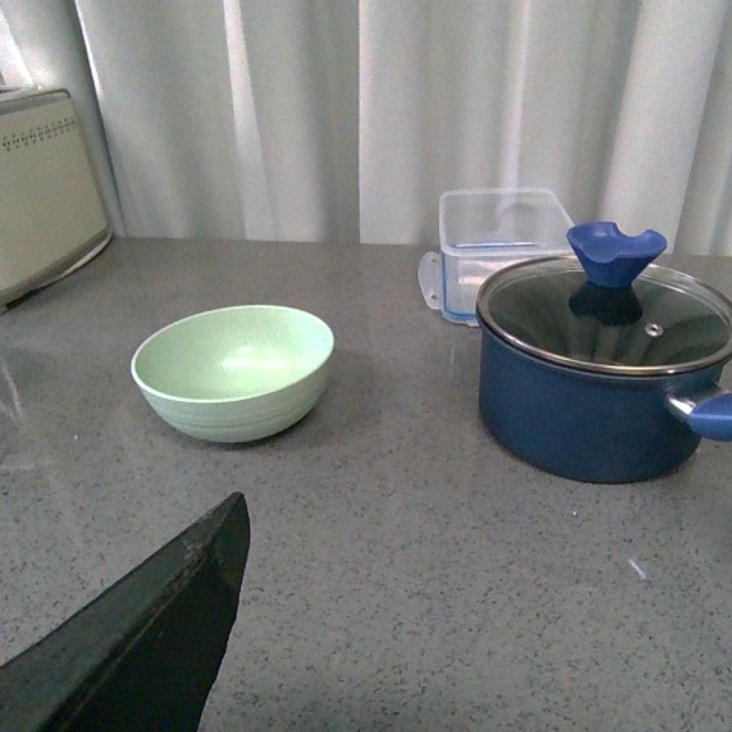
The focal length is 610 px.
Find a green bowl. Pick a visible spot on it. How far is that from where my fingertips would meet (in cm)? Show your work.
Where the fingertips would meet: at (484, 509), depth ≈ 10.0 cm
Green bowl: at (234, 371), depth ≈ 47.4 cm
Forward = object depth − fingertip depth = 47.4 − 10.0 = 37.4 cm
Right of the fingertips ≈ -16.6 cm
Down from the fingertips ≈ -2.4 cm
Straight-line distance = √(forward² + right² + down²) = √(37.4² + (-16.6)² + (-2.4)²) = 41.0 cm
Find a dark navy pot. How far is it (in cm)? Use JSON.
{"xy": [607, 368], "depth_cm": 33.6}
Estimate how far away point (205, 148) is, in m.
0.752
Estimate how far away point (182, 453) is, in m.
0.411
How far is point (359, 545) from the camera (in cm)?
34.2
